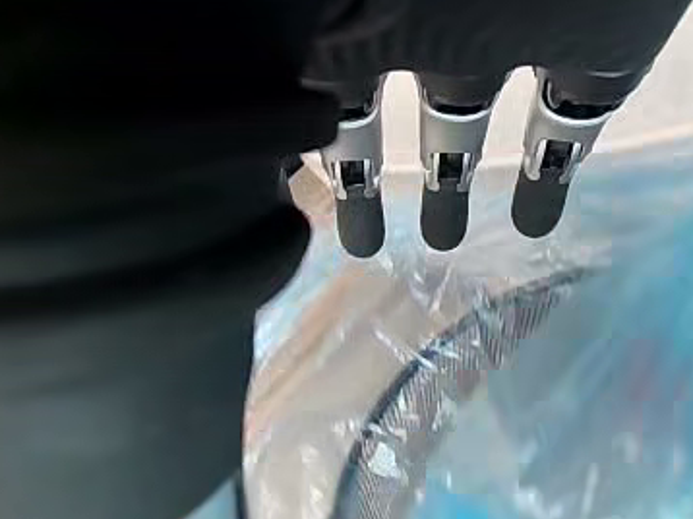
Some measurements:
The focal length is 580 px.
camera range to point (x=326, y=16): 6.2cm
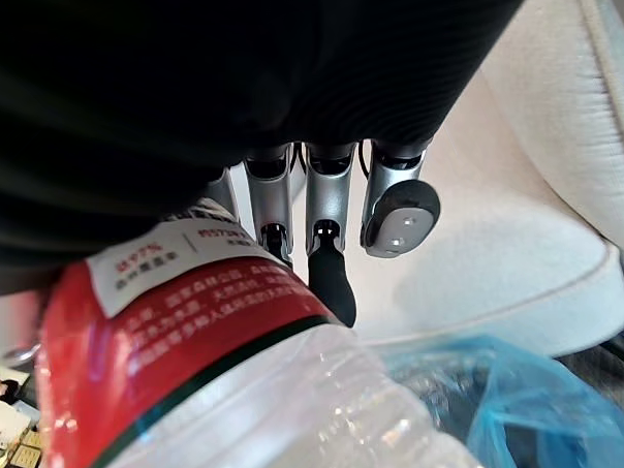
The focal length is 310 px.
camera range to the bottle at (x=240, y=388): 5.3cm
